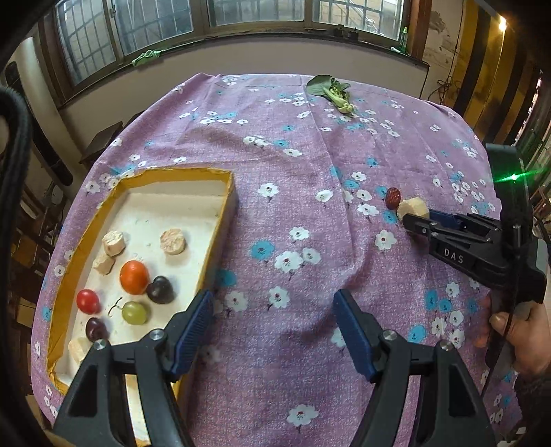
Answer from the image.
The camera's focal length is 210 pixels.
What's the straight distance from the spot at [236, 125] over to the spot at [124, 357]?
A. 14.7 in
B. 25.4 in
Answer: A.
Calculate the distance from the spot at [388, 216] to the spot at [123, 152].
A. 17.2 in
B. 24.2 in
C. 12.3 in
Answer: A.
Say whether the spot at [198, 175] sits closer to the lens than the spot at [123, 152] does.
A. Yes
B. No
Answer: A.
I'm trying to figure out if the spot at [219, 312] or the spot at [230, 84] is closer to the camera. Which?
A. the spot at [230, 84]
B. the spot at [219, 312]
Answer: B.
Give me the depth of the spot at [124, 357].
A. 1.2 in
B. 2.3 in
C. 4.3 in
D. 8.1 in
Answer: B.
